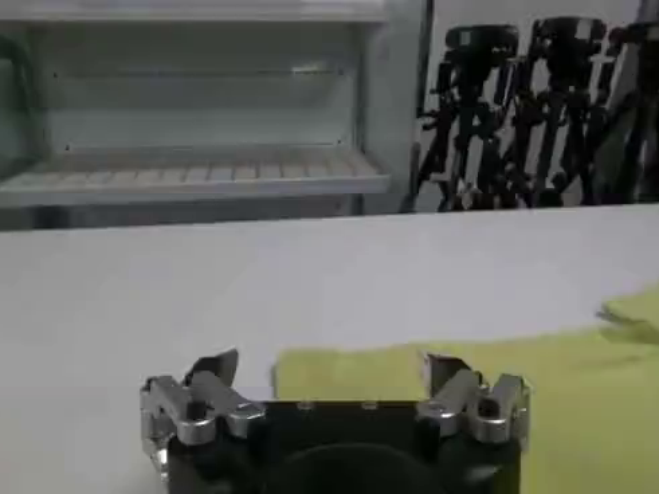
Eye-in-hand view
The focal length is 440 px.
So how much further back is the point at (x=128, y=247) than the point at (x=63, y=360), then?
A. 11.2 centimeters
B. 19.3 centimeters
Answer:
B
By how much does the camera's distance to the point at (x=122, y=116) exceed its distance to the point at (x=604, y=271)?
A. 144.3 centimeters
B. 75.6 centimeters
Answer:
B
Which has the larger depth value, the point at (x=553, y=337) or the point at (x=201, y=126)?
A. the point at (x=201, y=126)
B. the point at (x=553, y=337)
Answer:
A
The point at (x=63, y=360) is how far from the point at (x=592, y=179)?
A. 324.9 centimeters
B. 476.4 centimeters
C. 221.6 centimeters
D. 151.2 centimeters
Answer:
D
